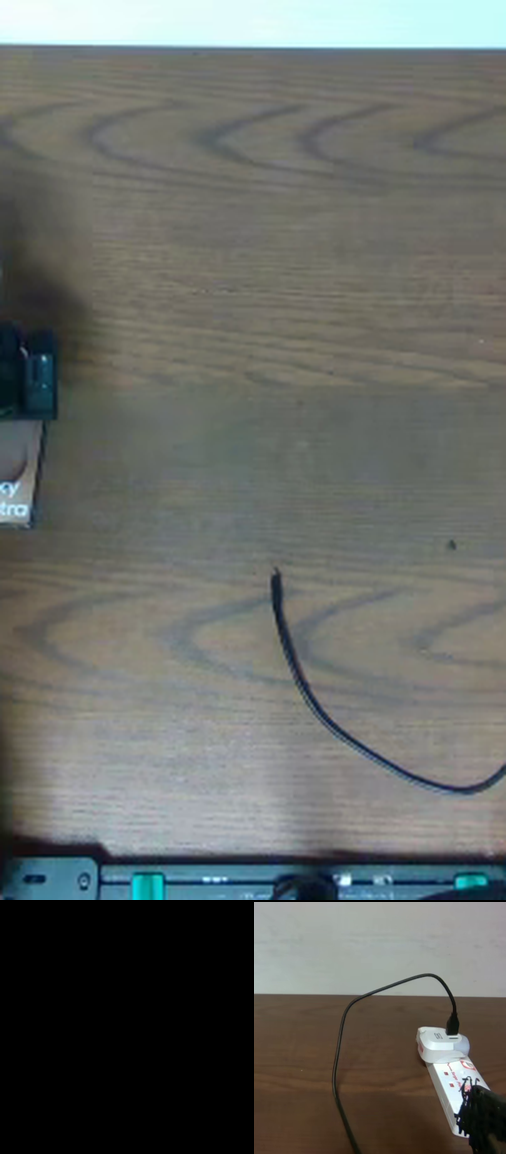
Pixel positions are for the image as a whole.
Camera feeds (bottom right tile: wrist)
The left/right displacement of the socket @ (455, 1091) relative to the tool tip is 13.6 cm to the right.
